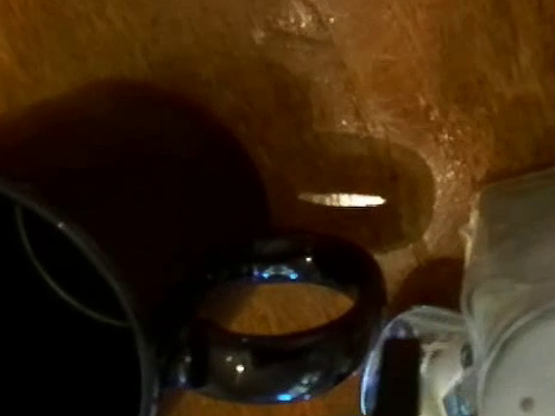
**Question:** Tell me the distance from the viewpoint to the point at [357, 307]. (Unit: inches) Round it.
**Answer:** 8 in.

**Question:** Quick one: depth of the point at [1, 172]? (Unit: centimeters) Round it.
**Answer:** Roughly 17 cm from the viewpoint.

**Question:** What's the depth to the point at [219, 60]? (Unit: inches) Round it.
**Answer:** It's roughly 10 in from the lens.

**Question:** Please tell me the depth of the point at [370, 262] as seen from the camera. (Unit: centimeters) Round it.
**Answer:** Approximately 24 cm.

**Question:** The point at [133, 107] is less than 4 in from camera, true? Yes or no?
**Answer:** no

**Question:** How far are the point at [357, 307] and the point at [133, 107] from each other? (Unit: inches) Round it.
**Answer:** They're about 3 in apart.

